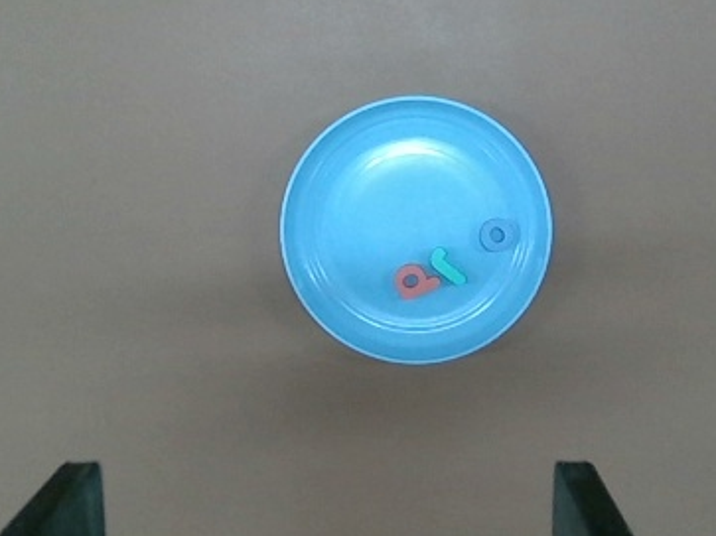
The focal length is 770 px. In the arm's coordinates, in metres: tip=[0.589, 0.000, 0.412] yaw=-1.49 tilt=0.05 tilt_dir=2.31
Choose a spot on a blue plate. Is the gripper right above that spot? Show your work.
Blue plate: pixel (415, 211)
Spot straight below the gripper: (388, 206)
Offset right in the image ≈ 0.020 m
Offset up in the image ≈ -0.004 m
Image right, in the arm's axes = (cos(yaw), sin(yaw)) = (cos(-1.49), sin(-1.49)) = (0.081, -0.997)
Image up, in the arm's axes = (-sin(yaw), cos(yaw)) = (0.997, 0.081)
Move = offset right * image right + offset up * image up = 0.020 * (0.081, -0.997) + (-0.004) * (0.997, 0.081) = (-0.002, -0.020) m
New position = tip + move = (0.589, 0.000) + (-0.002, -0.020) = (0.587, -0.020) m
Distance to move = sqrt((-0.002)^2 + (-0.020)^2) = 0.02010 m
Lined up (within 0.02 m)? 0.02010 >= 0.02, so no
